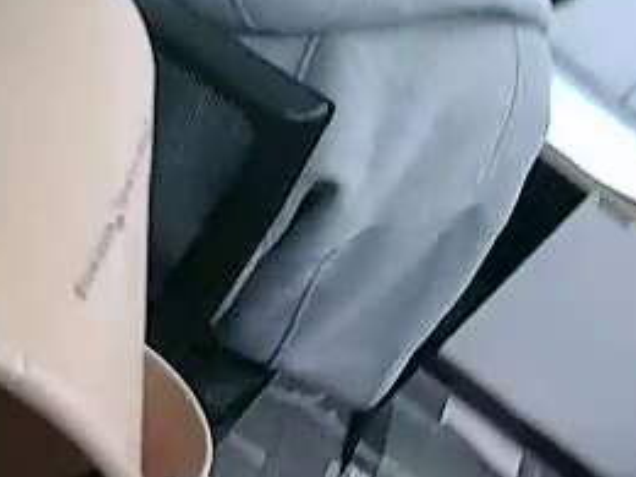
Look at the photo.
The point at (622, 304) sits 7.7 feet from the camera.
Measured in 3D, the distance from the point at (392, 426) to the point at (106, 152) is 6.8 feet.
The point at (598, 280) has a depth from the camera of 7.7 feet.
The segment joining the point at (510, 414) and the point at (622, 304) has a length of 1.2 feet.
